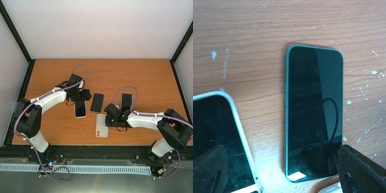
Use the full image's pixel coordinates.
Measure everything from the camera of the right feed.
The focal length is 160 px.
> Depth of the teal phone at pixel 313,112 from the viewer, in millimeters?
It's about 173 mm away.
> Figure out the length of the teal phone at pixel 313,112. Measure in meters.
Somewhere around 0.148 m.
